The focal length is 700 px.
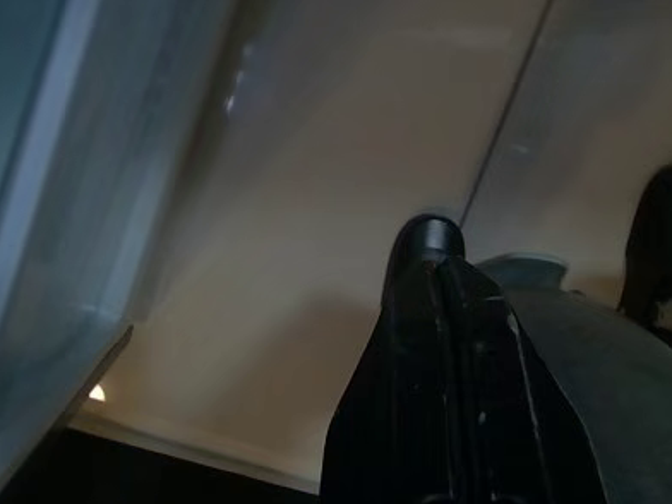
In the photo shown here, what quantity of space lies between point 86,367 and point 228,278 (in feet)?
0.773

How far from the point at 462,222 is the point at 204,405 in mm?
298

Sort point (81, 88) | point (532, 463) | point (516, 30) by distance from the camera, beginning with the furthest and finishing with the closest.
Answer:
point (516, 30) > point (81, 88) > point (532, 463)

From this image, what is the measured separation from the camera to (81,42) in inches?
9.17

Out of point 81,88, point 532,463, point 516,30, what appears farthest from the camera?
point 516,30

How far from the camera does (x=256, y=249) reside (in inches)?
25.34

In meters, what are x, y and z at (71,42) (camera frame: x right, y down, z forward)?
(-0.087, -0.069, 0.233)

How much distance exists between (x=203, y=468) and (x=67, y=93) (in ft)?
1.687

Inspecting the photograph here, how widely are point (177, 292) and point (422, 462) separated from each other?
60.0cm

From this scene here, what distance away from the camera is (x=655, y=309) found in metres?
0.585

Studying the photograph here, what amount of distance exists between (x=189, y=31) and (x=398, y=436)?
43.0cm

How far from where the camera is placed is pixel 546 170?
0.619m

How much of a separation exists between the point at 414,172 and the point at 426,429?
565 millimetres

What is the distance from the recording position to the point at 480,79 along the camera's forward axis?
1.971ft

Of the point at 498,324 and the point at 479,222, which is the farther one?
the point at 479,222

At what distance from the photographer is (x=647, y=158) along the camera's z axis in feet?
2.016

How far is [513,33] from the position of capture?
590 mm

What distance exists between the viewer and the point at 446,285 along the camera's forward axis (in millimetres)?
88

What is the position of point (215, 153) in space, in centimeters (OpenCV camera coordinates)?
(-10.4, -8.6, 61.1)

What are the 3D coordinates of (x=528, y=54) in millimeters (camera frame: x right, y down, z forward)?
(170, -175, 594)

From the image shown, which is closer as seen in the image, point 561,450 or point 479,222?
point 561,450

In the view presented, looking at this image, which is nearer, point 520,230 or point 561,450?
point 561,450

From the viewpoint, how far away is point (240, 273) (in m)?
0.649
